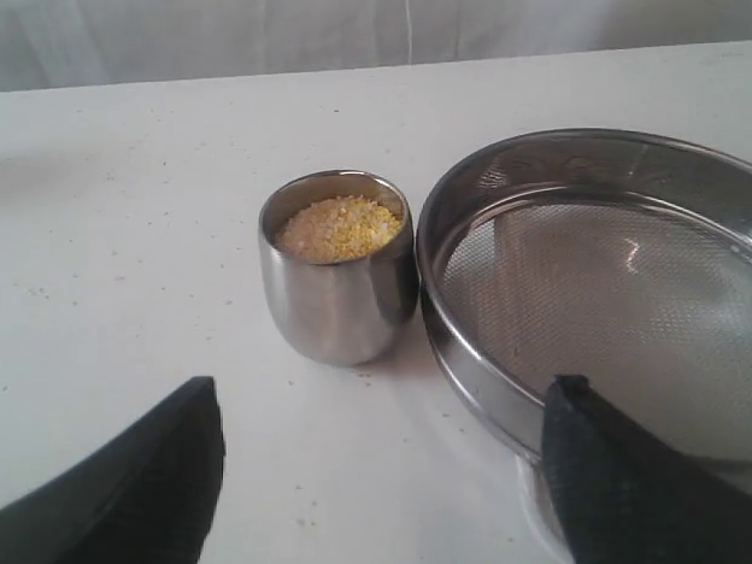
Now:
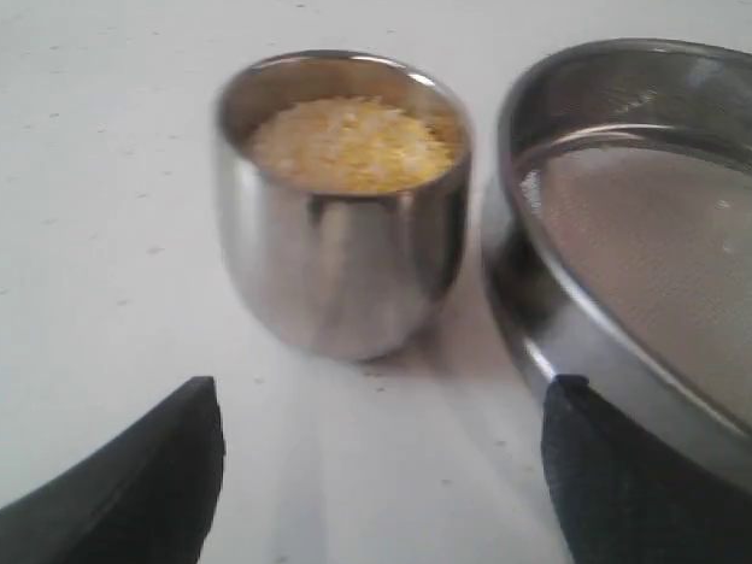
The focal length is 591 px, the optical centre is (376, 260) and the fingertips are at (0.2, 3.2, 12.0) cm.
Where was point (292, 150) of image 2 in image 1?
[305, 235]
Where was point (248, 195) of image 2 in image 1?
[277, 266]
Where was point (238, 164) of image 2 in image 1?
[270, 248]
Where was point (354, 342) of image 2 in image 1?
[346, 355]
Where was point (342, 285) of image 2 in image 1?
[334, 319]
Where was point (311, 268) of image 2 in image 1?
[315, 309]
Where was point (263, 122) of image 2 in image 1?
[291, 217]
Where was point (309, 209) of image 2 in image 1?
[310, 273]
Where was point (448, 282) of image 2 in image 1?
[410, 312]
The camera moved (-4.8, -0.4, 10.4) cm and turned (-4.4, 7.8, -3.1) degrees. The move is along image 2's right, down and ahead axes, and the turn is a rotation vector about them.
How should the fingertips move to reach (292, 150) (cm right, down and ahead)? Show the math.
Match in image 1: (305, 235)
Lens distortion: small
With the camera's turn undone = (305, 235) rotated by (4.4, -7.8, 3.1) degrees = (224, 182)
Parallax in x = 224 - 292 = -68 px
Pixels from centre = 224 - 376 = -152 px
Depth = (focal length * move right - pixels from centre * move ahead) / parallax = (591 * (-4.8) - (-152) * 10.4) / (-68) = (-2836.8 - (-1580.8)) / (-68) = -1256 / (-68) = 18.5 cm
Right of the camera = (x - centre x) * depth / focal length = (292 - 376) * 18.5 / 591 = -2.6 cm
Down from the camera = (y - centre y) * depth / focal length = (150 - 260) * 18.5 / 591 = -3.4 cm
From the fingertips = (right, down, depth) - fingertips = (-2.6, -3.4, 18.5) - (0.2, 3.2, 12.0) = (-2.8, -6.6, 6.5) cm
Would closing now pinch that exact spot? no
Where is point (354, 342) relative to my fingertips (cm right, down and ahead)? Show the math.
Match in image 1: (346, 355)
Lens distortion: small
With the camera's turn undone = (346, 355) rotated by (4.4, -7.8, 3.1) degrees = (261, 306)
Parallax in x = 261 - 354 = -93 px
Pixels from centre = 261 - 376 = -115 px
Depth = (focal length * move right - pixels from centre * move ahead) / parallax = (591 * (-4.8) - (-115) * 10.4) / (-93) = (-2836.8 - (-1196)) / (-93) = -1640.8 / (-93) = 17.6 cm
Right of the camera = (x - centre x) * depth / focal length = (354 - 376) * 17.6 / 591 = -0.7 cm
Down from the camera = (y - centre y) * depth / focal length = (342 - 260) * 17.6 / 591 = 2.4 cm
From the fingertips = (right, down, depth) - fingertips = (-0.7, 2.4, 17.6) - (0.2, 3.2, 12.0) = (-0.9, -0.8, 5.6) cm
Would closing now pinch that exact spot? no
